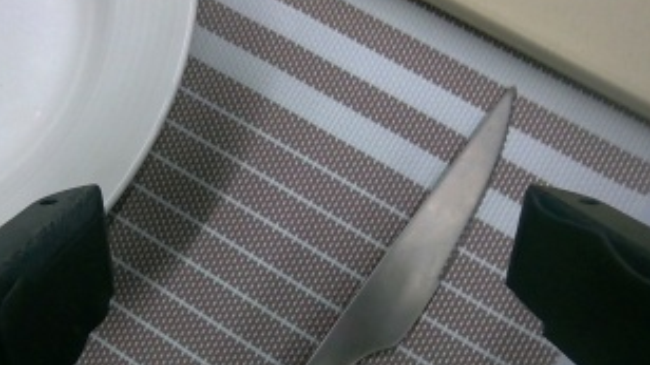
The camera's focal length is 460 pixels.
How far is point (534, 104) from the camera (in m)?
0.159
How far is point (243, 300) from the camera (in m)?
0.157
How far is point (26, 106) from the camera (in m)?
0.162
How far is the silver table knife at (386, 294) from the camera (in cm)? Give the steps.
Physical span: about 2.0 cm
Endpoints: (368, 281), (417, 317)
Span in pixels = sqrt((417 - 368)^2 + (317 - 281)^2) = 61 px
Distance = focal length * physical span / span in pixels = 460 * 2.0 / 61 = 15.1 cm
